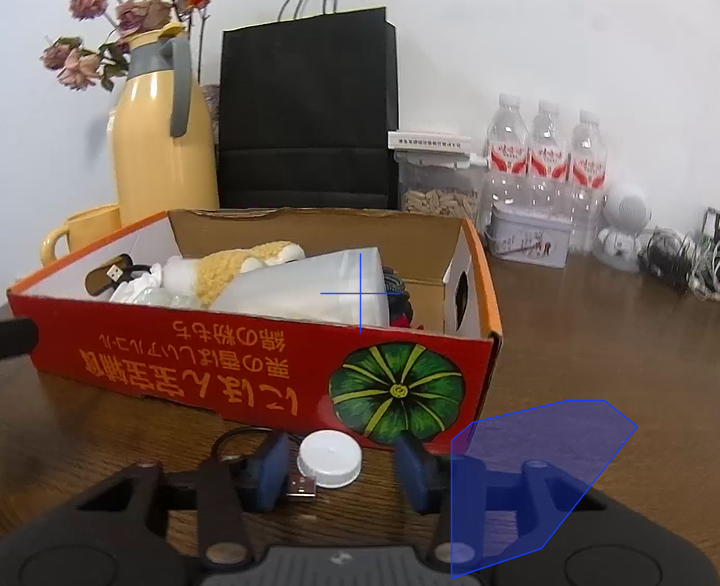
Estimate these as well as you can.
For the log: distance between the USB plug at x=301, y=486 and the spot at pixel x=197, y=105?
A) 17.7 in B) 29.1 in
A
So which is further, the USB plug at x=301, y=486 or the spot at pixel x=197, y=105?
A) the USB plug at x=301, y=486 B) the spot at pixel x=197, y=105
B
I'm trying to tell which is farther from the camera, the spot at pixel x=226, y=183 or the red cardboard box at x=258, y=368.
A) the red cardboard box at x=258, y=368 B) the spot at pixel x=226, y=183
B
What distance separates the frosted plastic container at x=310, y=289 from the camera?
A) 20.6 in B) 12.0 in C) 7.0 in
C
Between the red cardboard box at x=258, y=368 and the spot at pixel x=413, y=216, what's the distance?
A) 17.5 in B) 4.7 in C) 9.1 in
C
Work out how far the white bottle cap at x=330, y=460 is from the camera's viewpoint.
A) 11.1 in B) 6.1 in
B
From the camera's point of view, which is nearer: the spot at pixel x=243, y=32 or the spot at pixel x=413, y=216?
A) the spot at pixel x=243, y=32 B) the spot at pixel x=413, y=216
B
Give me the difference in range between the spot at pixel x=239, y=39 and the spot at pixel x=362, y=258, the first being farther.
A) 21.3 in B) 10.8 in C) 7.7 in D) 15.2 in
B
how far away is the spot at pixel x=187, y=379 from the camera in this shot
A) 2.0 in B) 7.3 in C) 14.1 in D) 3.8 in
B
